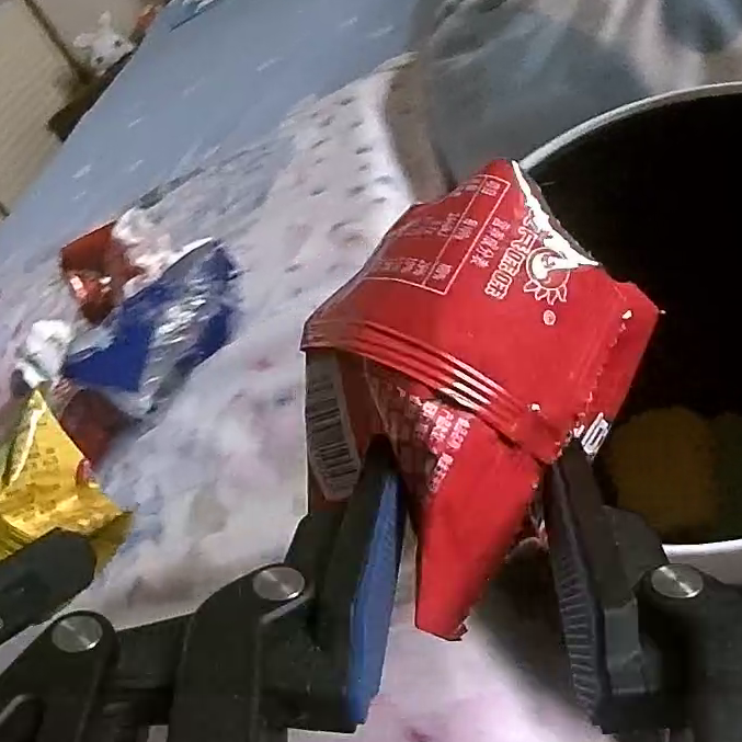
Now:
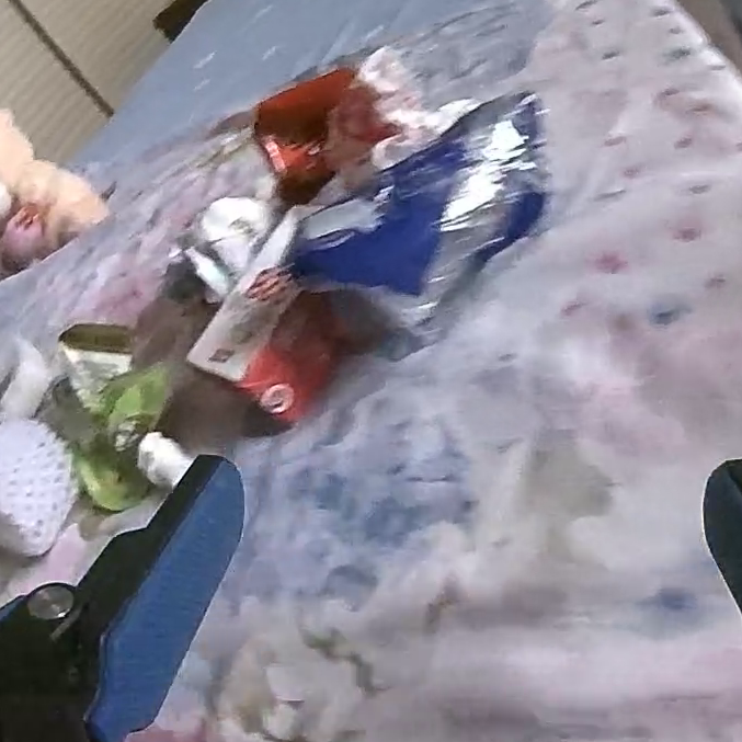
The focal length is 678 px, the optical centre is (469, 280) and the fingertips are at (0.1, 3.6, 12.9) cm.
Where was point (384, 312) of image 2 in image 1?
[119, 405]
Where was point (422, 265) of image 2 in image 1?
[138, 372]
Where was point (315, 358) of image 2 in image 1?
[93, 437]
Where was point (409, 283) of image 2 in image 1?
[130, 384]
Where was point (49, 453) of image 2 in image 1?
out of view
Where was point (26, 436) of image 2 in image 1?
out of view
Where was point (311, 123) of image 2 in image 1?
[97, 262]
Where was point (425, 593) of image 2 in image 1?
[127, 585]
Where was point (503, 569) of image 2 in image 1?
[169, 568]
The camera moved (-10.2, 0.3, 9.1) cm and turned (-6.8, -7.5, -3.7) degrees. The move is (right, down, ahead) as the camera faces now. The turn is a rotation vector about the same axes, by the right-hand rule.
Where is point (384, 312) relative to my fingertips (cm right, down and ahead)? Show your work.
Same point in image 1: (119, 405)
Lens distortion: too large to triangulate
Depth ≈ 21.8 cm
Right of the camera = (x − centre x) × depth / focal length = (384 − 469) × 21.8 / 678 = -2.7 cm
Down from the camera = (y − centre y) × depth / focal length = (312 − 280) × 21.8 / 678 = 1.0 cm
Offset = (right, down, depth) − fingertips = (-2.7, 1.0, 21.8) − (0.1, 3.6, 12.9) = (-2.8, -2.6, 8.9) cm
Would the fingertips close on that exact spot? no
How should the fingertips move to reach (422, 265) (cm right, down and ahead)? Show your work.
Same point in image 1: (138, 372)
Lens distortion: too large to triangulate
Depth ≈ 21.3 cm
Right of the camera = (x − centre x) × depth / focal length = (422 − 469) × 21.3 / 678 = -1.5 cm
Down from the camera = (y − centre y) × depth / focal length = (265 − 280) × 21.3 / 678 = -0.5 cm
Offset = (right, down, depth) − fingertips = (-1.5, -0.5, 21.3) − (0.1, 3.6, 12.9) = (-1.6, -4.1, 8.4) cm
Would the fingertips close on that exact spot? no
